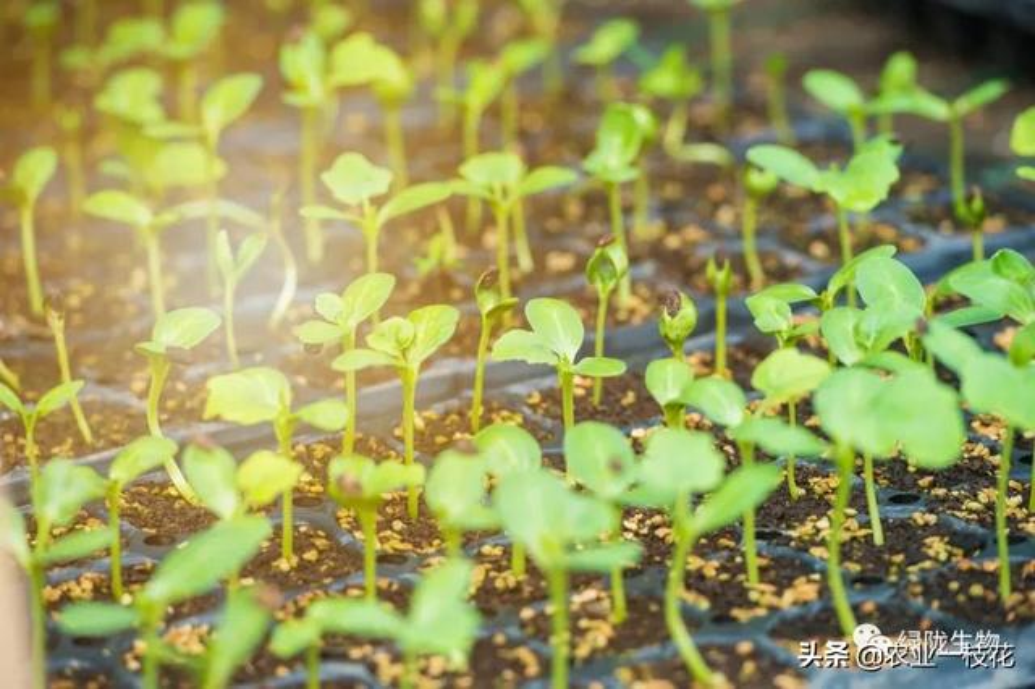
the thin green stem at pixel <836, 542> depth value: 58.8 cm
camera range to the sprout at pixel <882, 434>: 54.3 cm
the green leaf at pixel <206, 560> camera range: 52.6 cm
